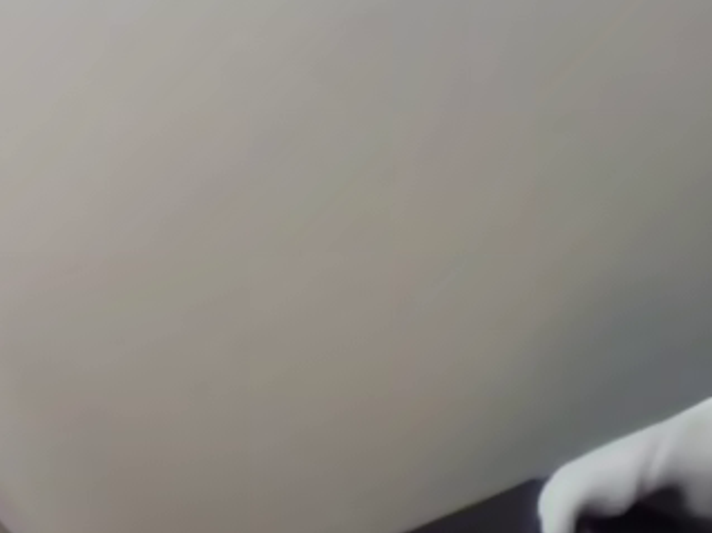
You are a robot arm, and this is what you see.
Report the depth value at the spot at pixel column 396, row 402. Approximately 40.9 centimetres.
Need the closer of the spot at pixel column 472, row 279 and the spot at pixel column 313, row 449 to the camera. The spot at pixel column 472, row 279.
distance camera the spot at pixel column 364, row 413 Maybe 41.8 centimetres.
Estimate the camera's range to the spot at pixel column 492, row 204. Roughly 34.5 centimetres.
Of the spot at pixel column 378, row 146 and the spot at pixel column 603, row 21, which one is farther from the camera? The spot at pixel column 378, row 146, it's more distant.
